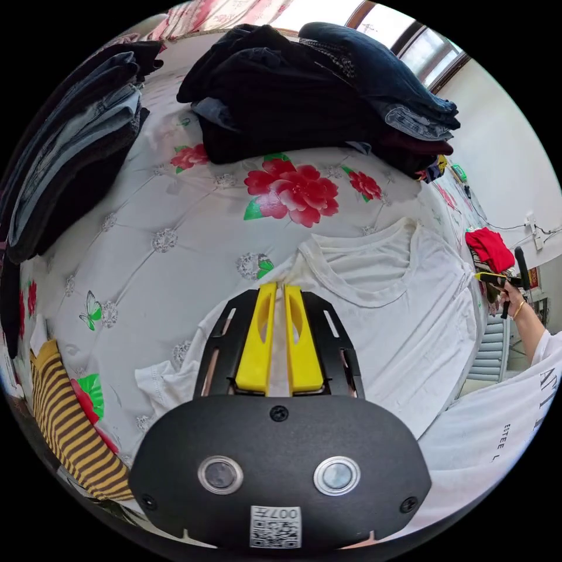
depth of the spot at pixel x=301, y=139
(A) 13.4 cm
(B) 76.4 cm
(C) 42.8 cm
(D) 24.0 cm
D
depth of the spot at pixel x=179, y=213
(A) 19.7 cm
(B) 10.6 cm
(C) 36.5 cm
A
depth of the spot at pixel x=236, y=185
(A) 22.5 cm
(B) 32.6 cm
A
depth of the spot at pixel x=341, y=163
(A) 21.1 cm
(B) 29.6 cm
B
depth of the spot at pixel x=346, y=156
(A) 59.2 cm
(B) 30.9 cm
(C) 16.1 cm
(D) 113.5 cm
B
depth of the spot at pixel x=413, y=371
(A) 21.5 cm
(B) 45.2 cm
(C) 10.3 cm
A
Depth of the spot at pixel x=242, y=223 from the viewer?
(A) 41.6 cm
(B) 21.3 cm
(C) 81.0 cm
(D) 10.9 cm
B
